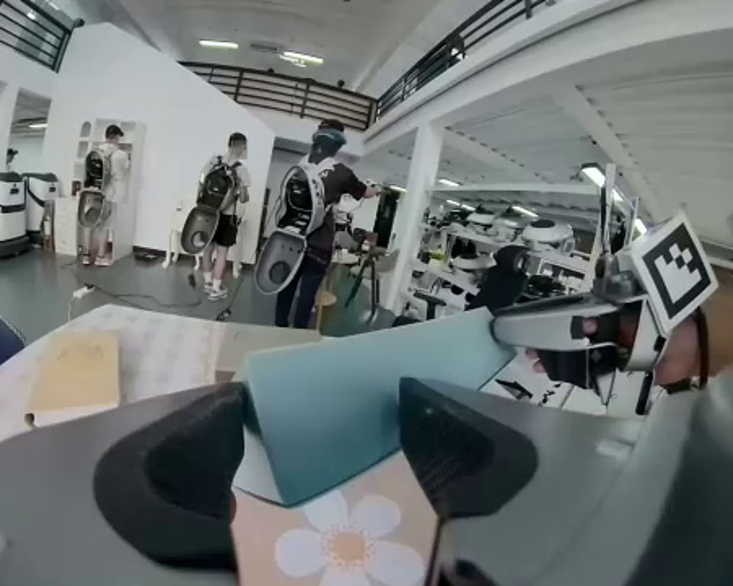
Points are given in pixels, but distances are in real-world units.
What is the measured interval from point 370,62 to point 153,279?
23.364 ft

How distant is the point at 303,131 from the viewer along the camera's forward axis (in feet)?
13.312

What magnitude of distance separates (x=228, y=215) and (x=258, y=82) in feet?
11.554

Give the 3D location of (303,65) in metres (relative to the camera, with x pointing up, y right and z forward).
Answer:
(7.123, -1.725, 5.608)

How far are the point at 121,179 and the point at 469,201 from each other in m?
4.419

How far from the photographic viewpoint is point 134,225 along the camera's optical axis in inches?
95.84

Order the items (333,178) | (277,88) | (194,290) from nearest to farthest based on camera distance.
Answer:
(333,178), (194,290), (277,88)

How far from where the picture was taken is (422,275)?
13.149 ft

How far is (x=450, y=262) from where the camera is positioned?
8.239 feet

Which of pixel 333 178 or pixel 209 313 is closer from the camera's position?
pixel 333 178

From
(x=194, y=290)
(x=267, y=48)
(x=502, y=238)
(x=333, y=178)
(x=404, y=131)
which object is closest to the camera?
(x=333, y=178)

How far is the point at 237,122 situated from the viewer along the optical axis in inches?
99.02

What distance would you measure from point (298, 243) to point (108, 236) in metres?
2.757

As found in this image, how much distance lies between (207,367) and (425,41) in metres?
6.090

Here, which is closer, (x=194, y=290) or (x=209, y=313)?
(x=209, y=313)

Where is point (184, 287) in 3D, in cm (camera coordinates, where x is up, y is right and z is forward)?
(1.5, -193.8, 220.8)

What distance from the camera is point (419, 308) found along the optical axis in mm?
2895

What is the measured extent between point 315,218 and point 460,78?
2.036 m

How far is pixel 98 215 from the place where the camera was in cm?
174.0

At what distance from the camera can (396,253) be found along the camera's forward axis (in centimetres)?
294.0

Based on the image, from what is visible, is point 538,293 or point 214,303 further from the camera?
point 214,303

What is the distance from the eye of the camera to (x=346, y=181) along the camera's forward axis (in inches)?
58.39

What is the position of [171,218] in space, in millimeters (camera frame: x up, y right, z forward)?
(870, -2375, 2344)
